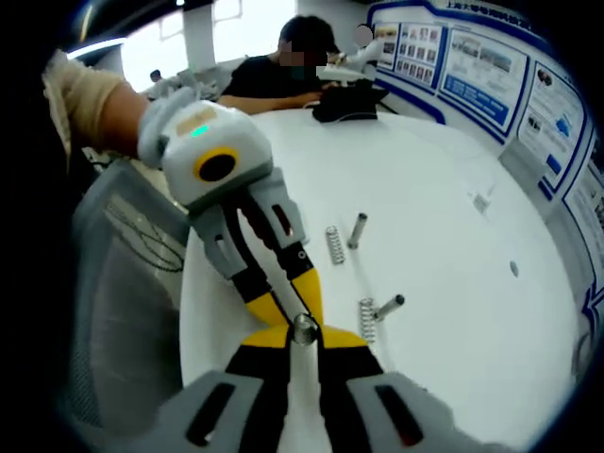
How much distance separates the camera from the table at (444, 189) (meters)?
0.359 m
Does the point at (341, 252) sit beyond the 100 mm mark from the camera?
yes
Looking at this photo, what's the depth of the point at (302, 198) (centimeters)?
31.8 cm
